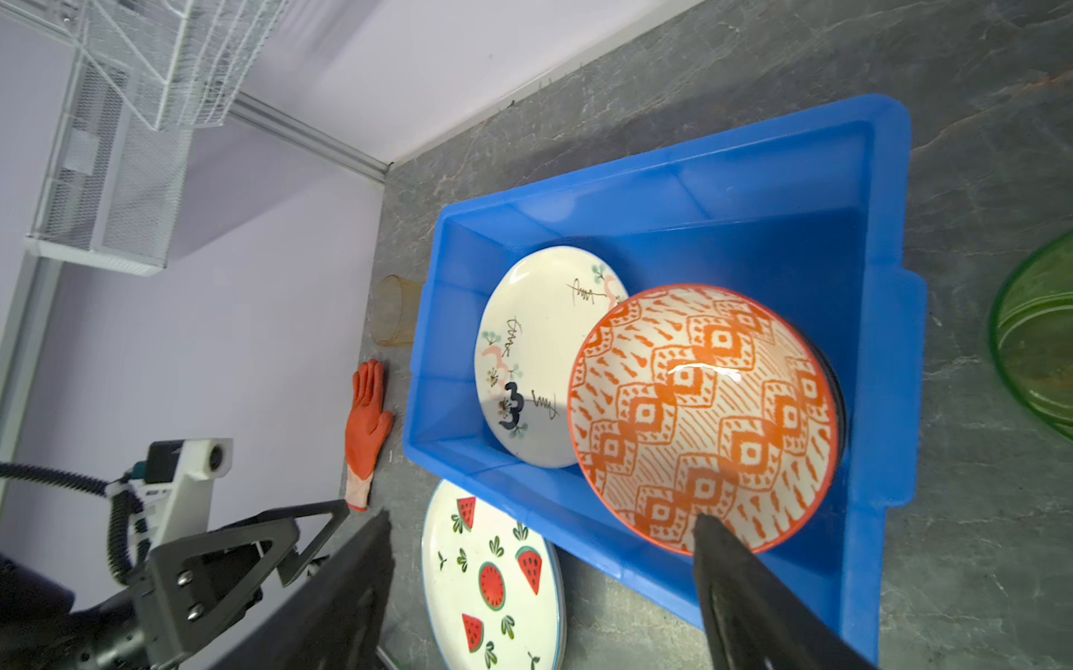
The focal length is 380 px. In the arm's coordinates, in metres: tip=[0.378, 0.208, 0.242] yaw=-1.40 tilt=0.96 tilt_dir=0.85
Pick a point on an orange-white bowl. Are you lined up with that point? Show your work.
Orange-white bowl: pixel (703, 417)
Going straight down, the gripper lands at: (721, 472)
Gap right in the picture ≈ -0.008 m
Gap up in the picture ≈ 0.027 m
Picture right, in the arm's axes = (cos(yaw), sin(yaw)) = (cos(-1.40), sin(-1.40)) = (0.170, -0.985)
Picture up, in the arm's axes = (-sin(yaw), cos(yaw)) = (0.985, 0.170)
Move = gap right × picture right + gap up × picture up = -0.008 × (0.170, -0.985) + 0.027 × (0.985, 0.170) = (0.025, 0.012) m
New position = tip + move = (0.378, 0.208) + (0.025, 0.012) = (0.403, 0.220) m
Length of the move = √(0.025² + 0.012²) = 0.028 m
Lined up (within 0.02 m)? 0.028 ≥ 0.02, so no
